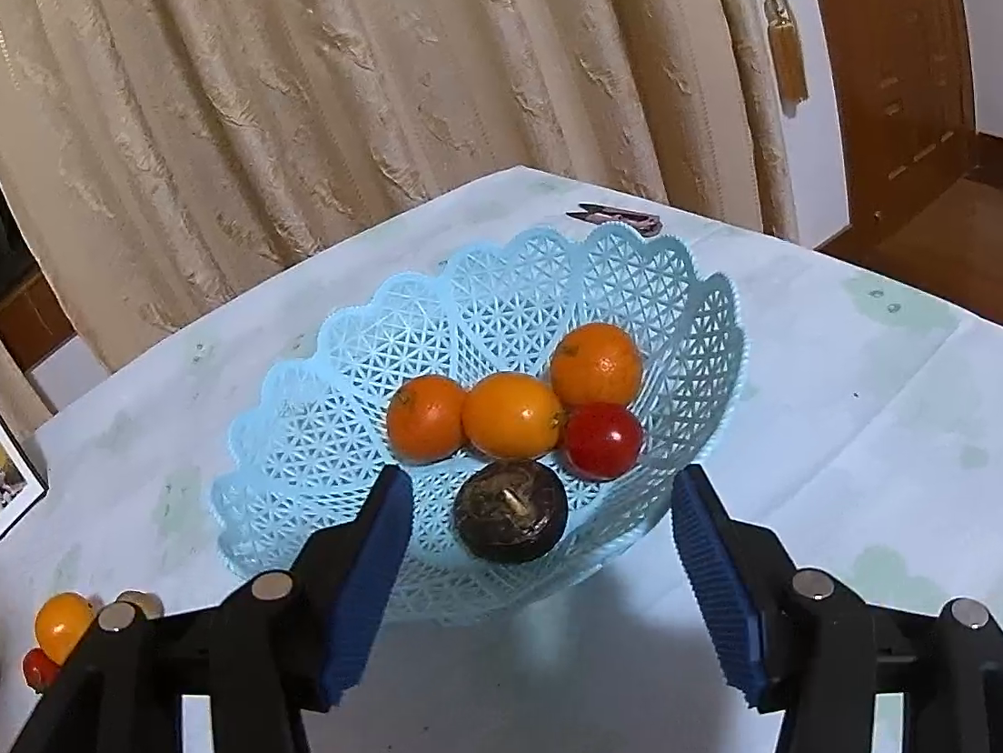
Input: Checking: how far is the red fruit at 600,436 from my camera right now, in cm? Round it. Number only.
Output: 19
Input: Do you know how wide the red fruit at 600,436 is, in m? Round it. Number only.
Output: 0.03
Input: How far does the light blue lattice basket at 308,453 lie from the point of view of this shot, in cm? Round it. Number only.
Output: 24
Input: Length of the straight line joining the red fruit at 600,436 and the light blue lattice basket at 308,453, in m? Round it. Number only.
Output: 0.14
